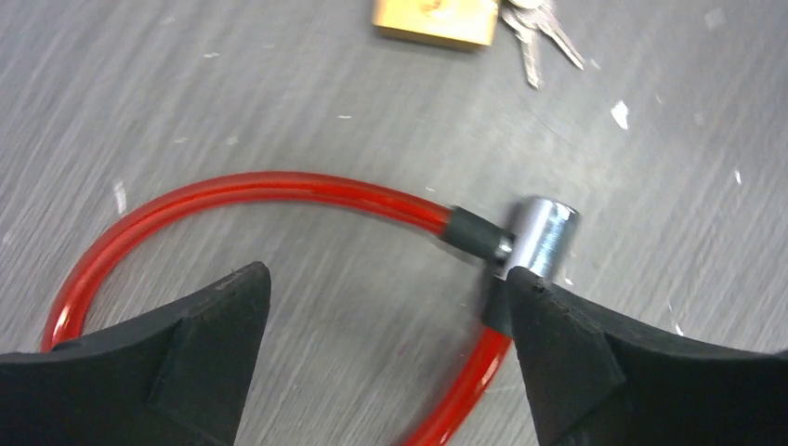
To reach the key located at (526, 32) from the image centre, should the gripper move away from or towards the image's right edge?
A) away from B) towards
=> B
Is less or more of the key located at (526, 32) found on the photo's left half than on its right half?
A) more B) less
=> B
